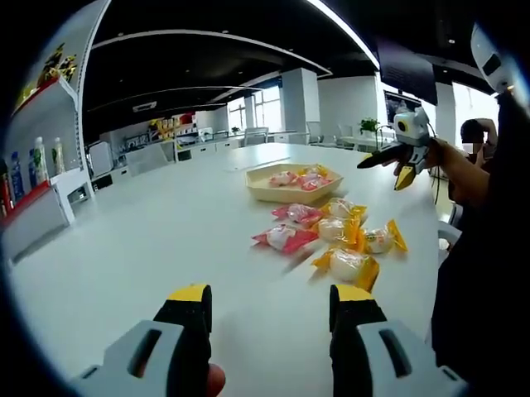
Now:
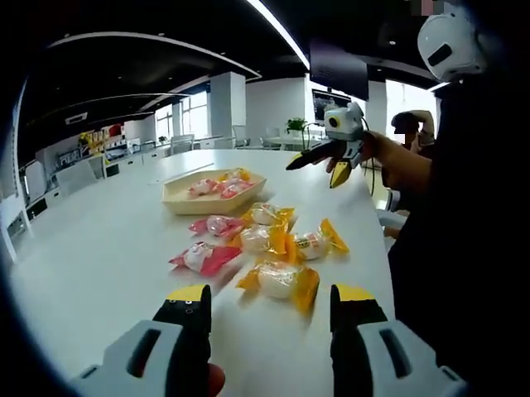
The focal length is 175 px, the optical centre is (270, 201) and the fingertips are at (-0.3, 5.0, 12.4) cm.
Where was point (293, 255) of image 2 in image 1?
[362, 246]
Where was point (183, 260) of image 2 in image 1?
[266, 237]
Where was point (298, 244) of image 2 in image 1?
[367, 237]
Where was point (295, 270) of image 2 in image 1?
[362, 257]
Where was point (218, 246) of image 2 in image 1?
[299, 229]
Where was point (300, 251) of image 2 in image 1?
[367, 245]
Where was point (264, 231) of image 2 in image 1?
[340, 222]
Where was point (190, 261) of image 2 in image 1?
[273, 239]
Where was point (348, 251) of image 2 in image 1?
[407, 250]
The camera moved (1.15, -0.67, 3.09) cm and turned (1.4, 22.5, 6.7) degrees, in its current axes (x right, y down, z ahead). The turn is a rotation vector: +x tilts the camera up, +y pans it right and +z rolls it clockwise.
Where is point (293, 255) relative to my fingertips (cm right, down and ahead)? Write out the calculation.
Same point in image 1: (362, 246)
Lens distortion: too large to triangulate
Depth by eye: about 16.2 cm
Right of the camera: about 2.3 cm
Down from the camera: about 5.2 cm
Offset = (right, down, depth) - fingertips = (2.3, 5.2, 16.2) - (-0.3, 5.0, 12.4) = (2.6, 0.2, 3.8) cm
Would closing now pinch that exact spot? no
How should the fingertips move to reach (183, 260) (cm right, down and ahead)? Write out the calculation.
Same point in image 1: (266, 237)
Lens distortion: too large to triangulate
Depth by eye: about 15.0 cm
Right of the camera: about -8.6 cm
Down from the camera: about 5.8 cm
Offset = (right, down, depth) - fingertips = (-8.6, 5.8, 15.0) - (-0.3, 5.0, 12.4) = (-8.3, 0.8, 2.6) cm
Would closing now pinch that exact spot? no
